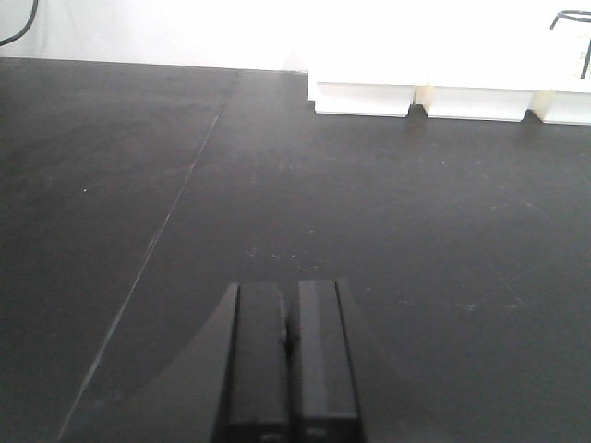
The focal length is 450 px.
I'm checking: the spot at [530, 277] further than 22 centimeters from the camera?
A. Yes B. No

A. Yes

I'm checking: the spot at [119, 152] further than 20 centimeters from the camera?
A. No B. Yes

B. Yes

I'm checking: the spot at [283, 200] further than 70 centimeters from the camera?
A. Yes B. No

B. No

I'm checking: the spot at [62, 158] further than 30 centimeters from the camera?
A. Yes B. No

A. Yes

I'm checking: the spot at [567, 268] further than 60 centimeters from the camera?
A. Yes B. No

B. No

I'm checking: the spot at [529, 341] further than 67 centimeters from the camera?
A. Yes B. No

B. No

